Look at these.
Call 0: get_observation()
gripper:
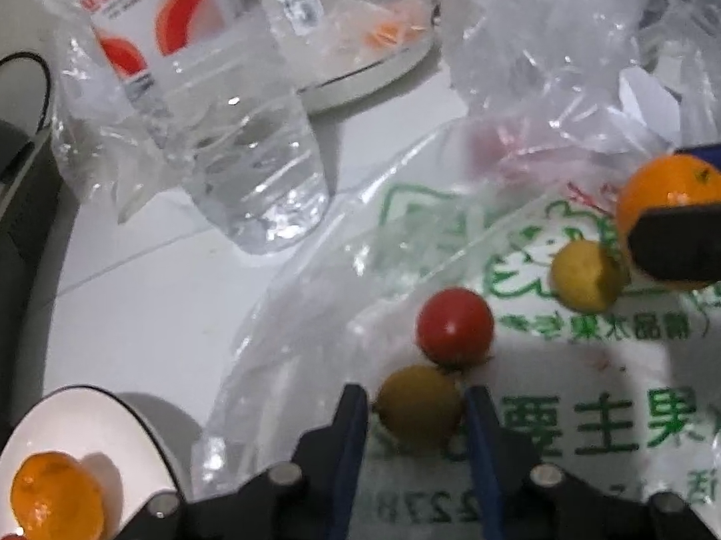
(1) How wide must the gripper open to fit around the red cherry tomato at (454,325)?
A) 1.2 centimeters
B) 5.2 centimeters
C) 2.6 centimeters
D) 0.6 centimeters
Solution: C
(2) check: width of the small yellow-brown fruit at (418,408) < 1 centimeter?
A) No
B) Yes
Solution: A
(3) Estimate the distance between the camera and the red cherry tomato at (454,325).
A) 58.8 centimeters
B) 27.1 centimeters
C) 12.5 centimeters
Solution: C
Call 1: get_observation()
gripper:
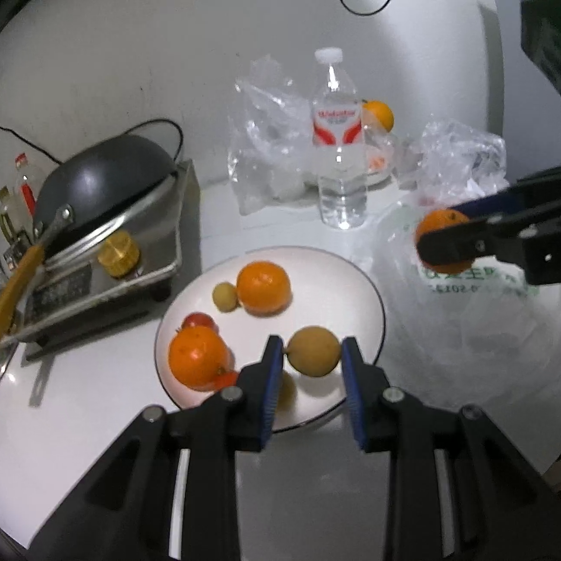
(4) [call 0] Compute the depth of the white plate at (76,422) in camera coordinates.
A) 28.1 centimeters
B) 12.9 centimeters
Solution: B
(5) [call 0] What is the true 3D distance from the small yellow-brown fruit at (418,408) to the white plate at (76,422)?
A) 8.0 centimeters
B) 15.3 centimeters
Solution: B
